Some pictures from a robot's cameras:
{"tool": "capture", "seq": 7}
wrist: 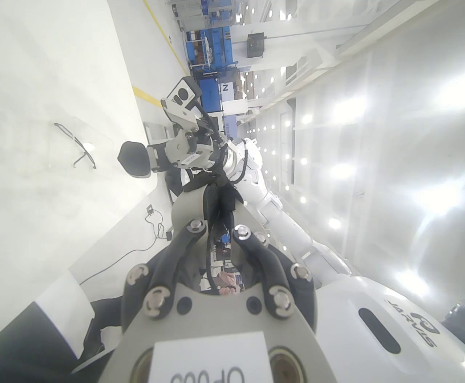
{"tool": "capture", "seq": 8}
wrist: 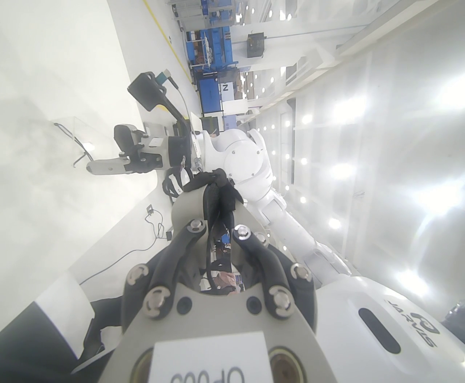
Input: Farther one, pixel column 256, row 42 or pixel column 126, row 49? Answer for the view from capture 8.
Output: Pixel column 256, row 42.
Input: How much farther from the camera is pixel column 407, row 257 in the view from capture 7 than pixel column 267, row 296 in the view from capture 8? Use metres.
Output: 3.37 m.
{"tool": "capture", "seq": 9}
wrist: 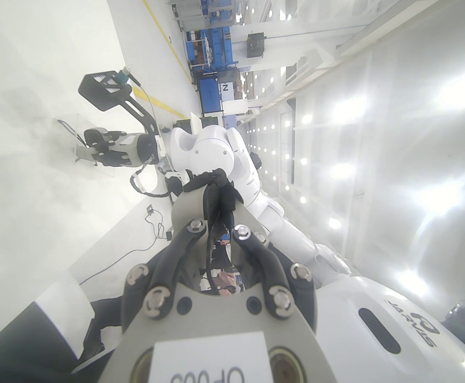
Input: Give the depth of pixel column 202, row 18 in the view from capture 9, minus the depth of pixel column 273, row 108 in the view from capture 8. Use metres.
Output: -2.44 m.
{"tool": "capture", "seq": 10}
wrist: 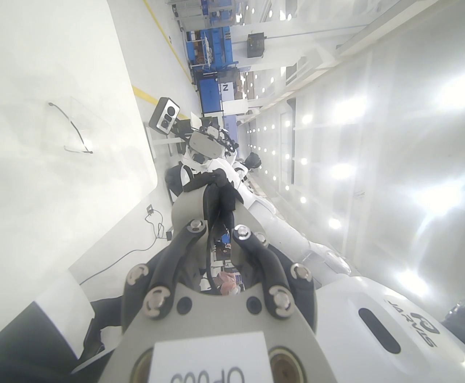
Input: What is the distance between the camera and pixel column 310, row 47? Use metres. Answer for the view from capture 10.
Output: 4.54 m.
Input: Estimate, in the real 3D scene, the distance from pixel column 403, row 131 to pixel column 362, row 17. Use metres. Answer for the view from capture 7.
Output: 3.06 m.
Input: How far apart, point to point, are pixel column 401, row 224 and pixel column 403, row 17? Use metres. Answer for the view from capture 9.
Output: 4.31 m.
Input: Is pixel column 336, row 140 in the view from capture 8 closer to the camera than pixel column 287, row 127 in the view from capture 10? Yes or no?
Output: Yes.
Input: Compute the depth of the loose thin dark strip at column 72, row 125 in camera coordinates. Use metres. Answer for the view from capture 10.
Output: 0.31 m.
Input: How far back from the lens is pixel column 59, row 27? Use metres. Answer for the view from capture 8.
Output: 0.31 m.
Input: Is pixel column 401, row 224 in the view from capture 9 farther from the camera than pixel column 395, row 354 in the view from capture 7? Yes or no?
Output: Yes.
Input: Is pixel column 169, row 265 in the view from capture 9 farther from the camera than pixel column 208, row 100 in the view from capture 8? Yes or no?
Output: No.
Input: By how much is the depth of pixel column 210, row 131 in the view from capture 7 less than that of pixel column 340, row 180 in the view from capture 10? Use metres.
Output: 4.27 m.
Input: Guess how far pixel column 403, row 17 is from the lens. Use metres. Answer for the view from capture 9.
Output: 3.34 m.
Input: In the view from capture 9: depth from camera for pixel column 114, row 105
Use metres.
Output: 0.23 m.
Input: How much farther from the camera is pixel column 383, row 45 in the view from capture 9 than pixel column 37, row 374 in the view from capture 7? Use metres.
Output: 3.18 m.
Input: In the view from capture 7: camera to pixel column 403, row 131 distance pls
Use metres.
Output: 3.38 m.
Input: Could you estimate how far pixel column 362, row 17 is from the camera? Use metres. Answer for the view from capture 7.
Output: 3.94 m.
